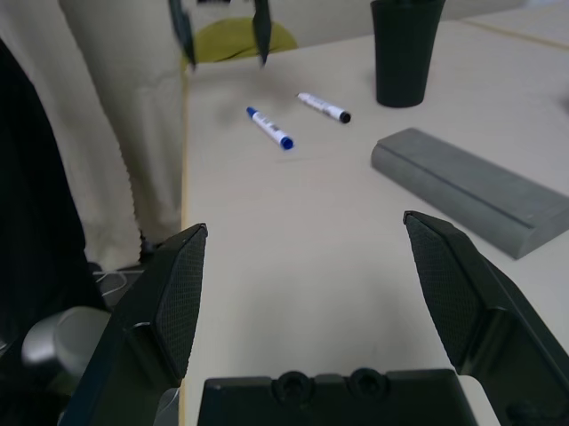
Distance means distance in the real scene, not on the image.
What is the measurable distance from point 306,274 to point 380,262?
0.055 m

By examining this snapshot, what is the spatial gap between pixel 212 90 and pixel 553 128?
1.565ft

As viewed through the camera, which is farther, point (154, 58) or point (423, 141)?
point (154, 58)

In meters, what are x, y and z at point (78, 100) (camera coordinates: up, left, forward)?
(0.363, 0.648, 1.117)

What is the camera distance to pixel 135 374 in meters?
0.079

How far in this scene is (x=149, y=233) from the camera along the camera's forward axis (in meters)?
1.450

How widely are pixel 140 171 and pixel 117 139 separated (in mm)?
139

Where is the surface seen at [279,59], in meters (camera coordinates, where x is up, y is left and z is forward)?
(0.303, 0.000, 0.687)

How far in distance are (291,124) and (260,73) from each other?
0.775ft

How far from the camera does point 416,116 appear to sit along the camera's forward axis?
1.403ft

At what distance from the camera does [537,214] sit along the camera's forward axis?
0.764 ft

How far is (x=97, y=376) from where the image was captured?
68 mm

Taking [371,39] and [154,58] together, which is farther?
[154,58]

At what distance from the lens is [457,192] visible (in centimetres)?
27.0

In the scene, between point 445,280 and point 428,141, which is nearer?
point 445,280

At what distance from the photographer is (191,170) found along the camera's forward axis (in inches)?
15.39

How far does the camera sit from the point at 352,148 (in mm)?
385

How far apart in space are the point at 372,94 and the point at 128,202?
1085mm

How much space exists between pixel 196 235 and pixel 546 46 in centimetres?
69.7

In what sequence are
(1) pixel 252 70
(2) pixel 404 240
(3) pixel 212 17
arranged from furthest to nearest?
1. (3) pixel 212 17
2. (1) pixel 252 70
3. (2) pixel 404 240

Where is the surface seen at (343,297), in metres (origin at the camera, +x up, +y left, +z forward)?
(-0.057, -0.043, 0.234)

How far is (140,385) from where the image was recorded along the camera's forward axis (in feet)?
0.264

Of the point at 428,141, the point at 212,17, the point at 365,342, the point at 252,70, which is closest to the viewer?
the point at 365,342
